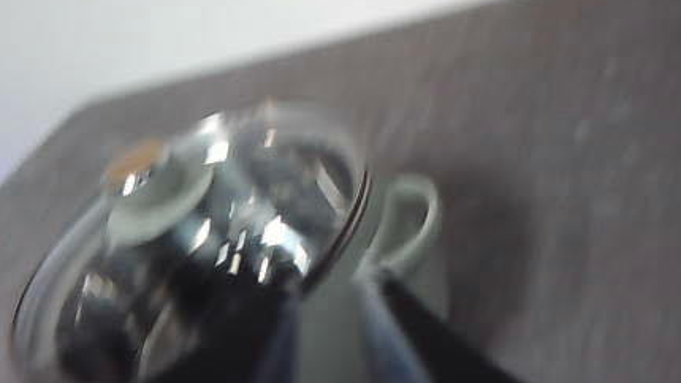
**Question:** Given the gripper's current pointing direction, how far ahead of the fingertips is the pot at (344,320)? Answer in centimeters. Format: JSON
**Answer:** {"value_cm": 19.8}

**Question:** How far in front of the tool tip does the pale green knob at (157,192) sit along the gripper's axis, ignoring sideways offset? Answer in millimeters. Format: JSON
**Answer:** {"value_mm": 328}

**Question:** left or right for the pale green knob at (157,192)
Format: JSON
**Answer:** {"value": "left"}

